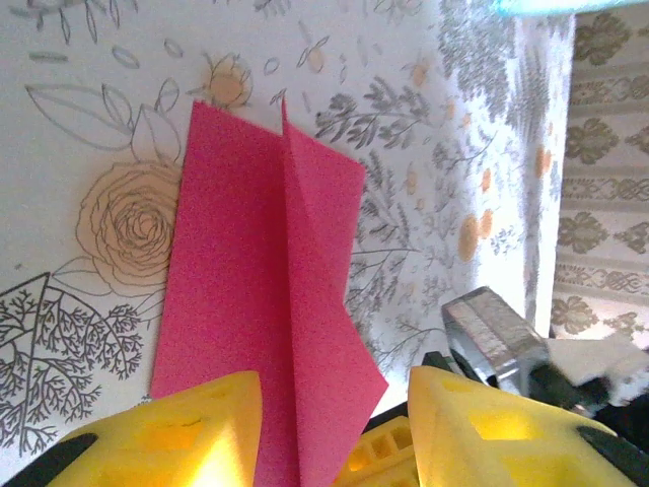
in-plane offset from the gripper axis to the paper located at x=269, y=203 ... Left: 24 mm, up: 20 mm.
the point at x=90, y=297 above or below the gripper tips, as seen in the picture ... Above.
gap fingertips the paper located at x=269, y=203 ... 79 mm.
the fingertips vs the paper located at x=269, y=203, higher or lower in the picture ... Lower.
